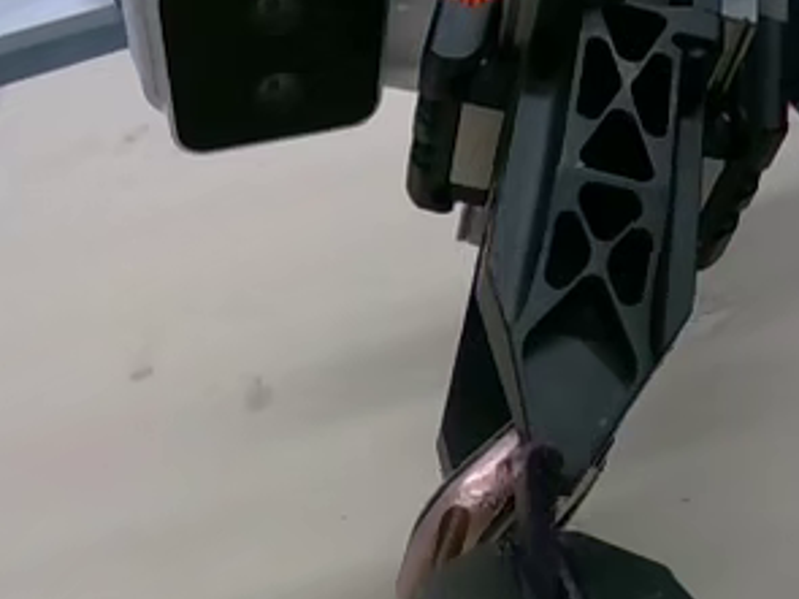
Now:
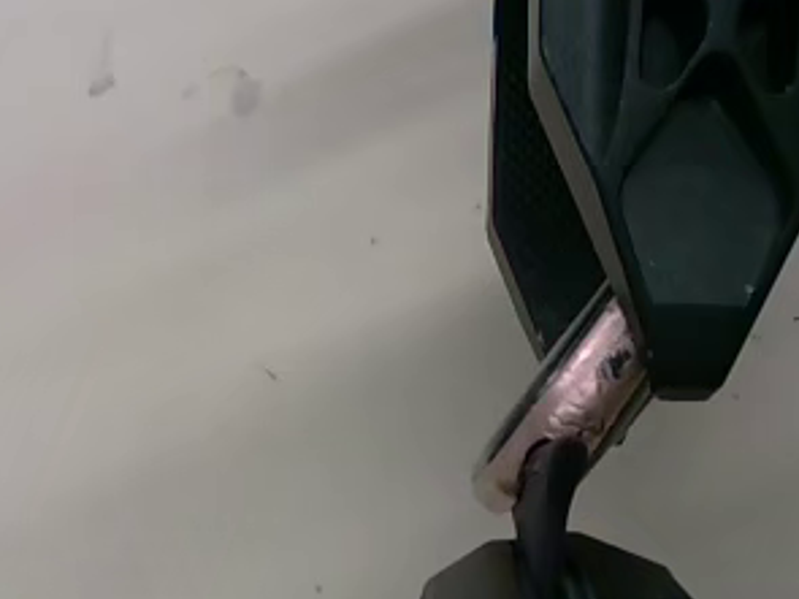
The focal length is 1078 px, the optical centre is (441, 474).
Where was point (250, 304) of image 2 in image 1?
[239, 554]
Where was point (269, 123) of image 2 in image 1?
[276, 417]
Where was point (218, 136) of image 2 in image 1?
[232, 422]
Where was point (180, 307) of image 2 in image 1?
[179, 550]
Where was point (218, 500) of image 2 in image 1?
out of view
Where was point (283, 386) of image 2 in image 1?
out of view
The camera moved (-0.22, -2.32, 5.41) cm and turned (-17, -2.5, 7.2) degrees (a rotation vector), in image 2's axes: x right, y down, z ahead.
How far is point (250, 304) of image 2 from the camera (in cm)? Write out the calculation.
Same point in image 1: (239, 554)
Lens distortion: small
With the camera's turn undone = (239, 554) rotated by (17, 2.5, -7.2) degrees = (276, 254)
Parallax in y = 254 - 304 = -50 px
Pixels from centre = 254 - 474 = -220 px
Depth = (focal length * move down - pixels from centre * move ahead) / parallax = (1078 * (-2.32) - (-220) * 5.41) / (-50) = (-2500.96 - (-1190.2)) / (-50) = -1310.76 / (-50) = 26.2 cm
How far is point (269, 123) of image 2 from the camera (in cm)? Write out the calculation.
Same point in image 1: (276, 417)
Lens distortion: small
With the camera's turn undone = (276, 417) rotated by (17, 2.5, -7.2) degrees = (289, 103)
Parallax in x = 289 - 269 = 20 px
Pixels from centre = 289 - 441 = -152 px
Depth = (focal length * move right - pixels from centre * move ahead) / parallax = (1078 * (-0.22) - (-152) * 5.41) / 20 = (-237.16 - (-822.32)) / 20 = 585.16 / 20 = 29.3 cm
